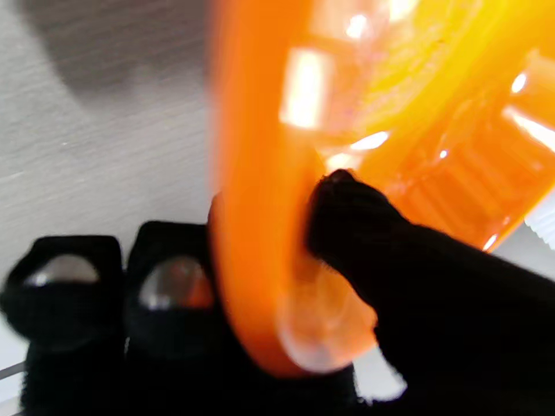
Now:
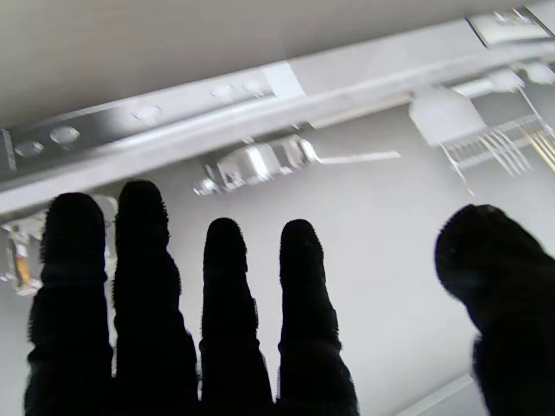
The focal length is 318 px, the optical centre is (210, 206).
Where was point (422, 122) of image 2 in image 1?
[546, 231]
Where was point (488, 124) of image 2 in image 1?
out of view
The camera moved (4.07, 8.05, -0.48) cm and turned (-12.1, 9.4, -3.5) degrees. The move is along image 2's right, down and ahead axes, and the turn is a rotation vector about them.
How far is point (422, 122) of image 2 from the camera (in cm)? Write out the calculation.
In image 1: (546, 231)
Lens distortion: too large to triangulate
Estimated depth ≈ 42.6 cm
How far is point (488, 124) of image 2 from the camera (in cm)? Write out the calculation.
In image 1: out of view, so can't triangulate
Estimated depth ≈ 43.6 cm
